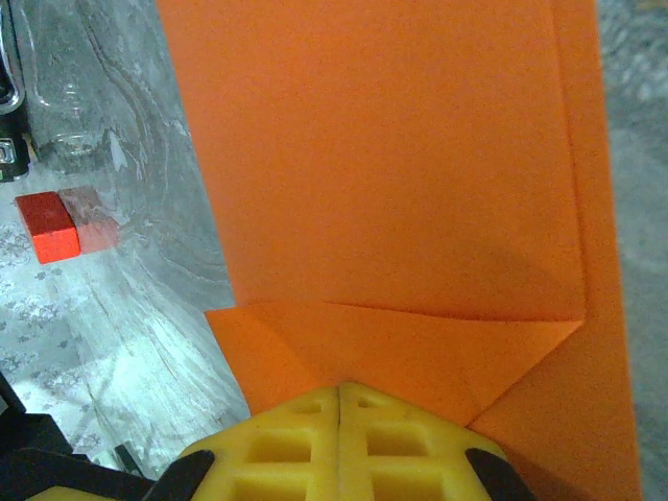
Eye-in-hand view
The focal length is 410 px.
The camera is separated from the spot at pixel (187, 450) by 65 mm.
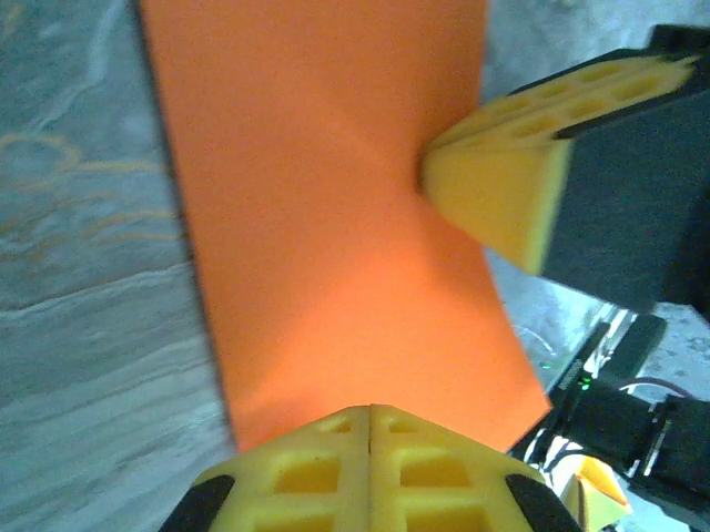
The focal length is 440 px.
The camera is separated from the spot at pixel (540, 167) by 95 mm.
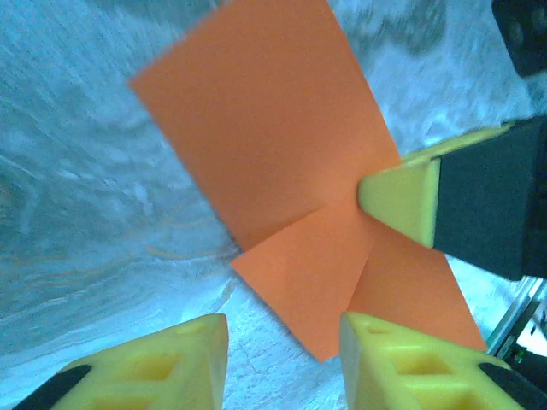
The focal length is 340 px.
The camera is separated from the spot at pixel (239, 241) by 189 mm.
